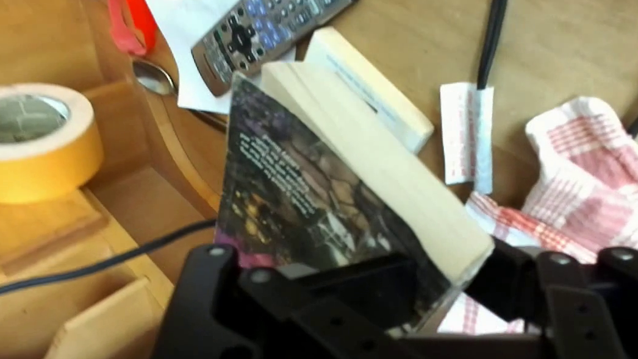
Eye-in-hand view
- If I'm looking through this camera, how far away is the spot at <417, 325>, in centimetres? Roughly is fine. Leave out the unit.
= 14
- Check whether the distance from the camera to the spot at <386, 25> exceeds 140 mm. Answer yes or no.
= Yes.
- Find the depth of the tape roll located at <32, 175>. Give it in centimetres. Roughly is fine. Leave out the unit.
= 38
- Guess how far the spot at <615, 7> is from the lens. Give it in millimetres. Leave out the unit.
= 191
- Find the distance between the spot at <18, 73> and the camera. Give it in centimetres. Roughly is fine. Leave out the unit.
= 59
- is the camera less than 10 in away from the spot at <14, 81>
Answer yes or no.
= No.
